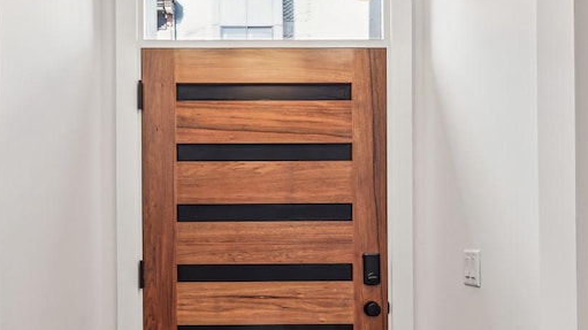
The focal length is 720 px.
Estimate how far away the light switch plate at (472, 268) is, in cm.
246.7
